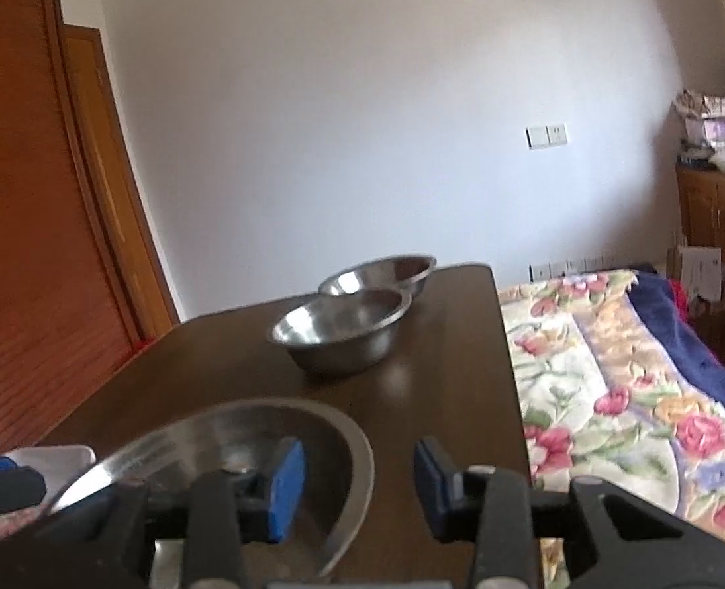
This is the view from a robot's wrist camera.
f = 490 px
**Please report the distance between the lens and the surface at (140, 257). Use millimeters. No need to be exact.**
about 2163 millimetres

**What is the Euclidean distance between the surface at (575, 304) and the surface at (582, 453)? Use millimeters. No need to be exact.**
about 595 millimetres

**Given the surface at (496, 348) and the surface at (131, 382), return the one farther from the camera.**
the surface at (131, 382)

**Identify the one closer to the camera: the surface at (509, 196) or the surface at (575, 304).**
the surface at (575, 304)

**Depth of the surface at (479, 32) from the viewer? Use millimeters. No need to be exact.**
about 1750 millimetres

**Please give distance of the surface at (479, 32) from the surface at (496, 348). Use millimeters. No need to be exact.**
about 1804 millimetres

